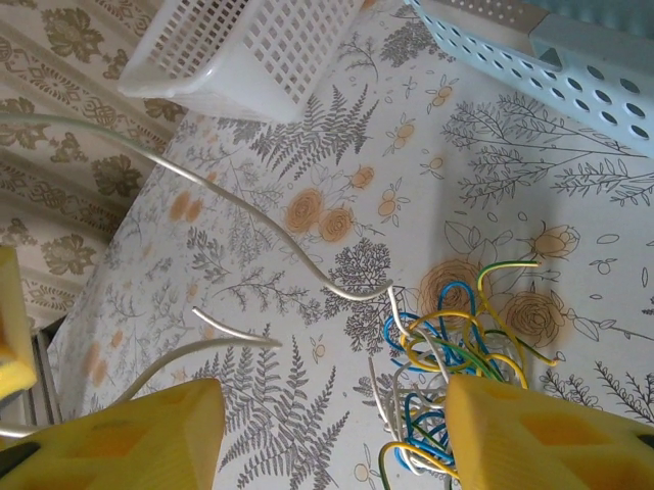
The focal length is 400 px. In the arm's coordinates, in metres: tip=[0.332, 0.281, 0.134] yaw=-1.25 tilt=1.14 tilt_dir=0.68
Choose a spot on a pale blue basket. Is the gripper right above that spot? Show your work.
Pale blue basket: at (609, 96)
Spot straight below the gripper: (498, 442)
Offset right in the picture ≈ 0.087 m
Offset up in the picture ≈ 0.114 m
Picture right, in the arm's axes = (cos(yaw), sin(yaw)) = (cos(-1.25), sin(-1.25)) = (0.315, -0.949)
Picture up, in the arm's axes = (-sin(yaw), cos(yaw)) = (0.949, 0.315)
Move = offset right * picture right + offset up * picture up = 0.087 * (0.315, -0.949) + 0.114 * (0.949, 0.315) = (0.136, -0.047) m
Target = tip + move = (0.332, 0.281) + (0.136, -0.047) = (0.468, 0.234) m
Distance to move = sqrt(0.136^2 + (-0.047)^2) = 0.144 m
Lined up (within 0.02 m)? 0.144 >= 0.02, so no
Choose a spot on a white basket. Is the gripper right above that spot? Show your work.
White basket: at (228, 58)
Spot straight below the gripper: (498, 442)
Offset right in the picture ≈ -0.095 m
Offset up in the picture ≈ 0.243 m
Picture right, in the arm's axes = (cos(yaw), sin(yaw)) = (cos(-1.25), sin(-1.25)) = (0.315, -0.949)
Picture up, in the arm's axes = (-sin(yaw), cos(yaw)) = (0.949, 0.315)
Move = offset right * picture right + offset up * picture up = -0.095 * (0.315, -0.949) + 0.243 * (0.949, 0.315) = (0.201, 0.167) m
Target = tip + move = (0.332, 0.281) + (0.201, 0.167) = (0.533, 0.448) m
Distance to move = sqrt(0.201^2 + 0.167^2) = 0.261 m
Lined up (within 0.02 m)? 0.261 >= 0.02, so no
